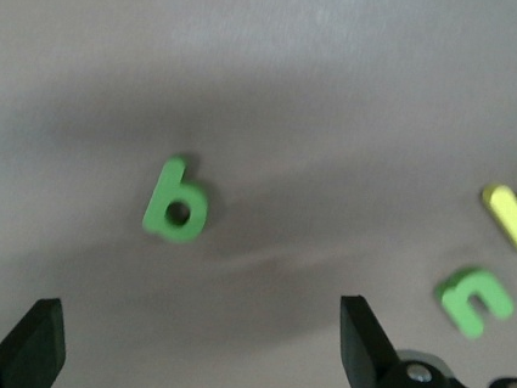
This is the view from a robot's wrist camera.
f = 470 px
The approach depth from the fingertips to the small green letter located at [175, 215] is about 3.7 cm.
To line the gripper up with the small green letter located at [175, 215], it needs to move 1.3 cm to the left.
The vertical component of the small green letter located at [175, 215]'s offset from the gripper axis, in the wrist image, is 2.1 cm up.
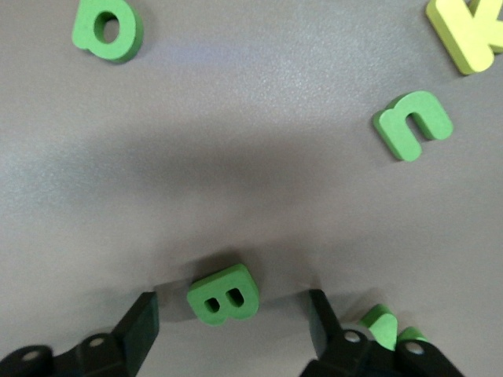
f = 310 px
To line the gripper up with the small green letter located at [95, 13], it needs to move 5.1 cm to the left.
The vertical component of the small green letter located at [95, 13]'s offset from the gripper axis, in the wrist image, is 13.3 cm up.
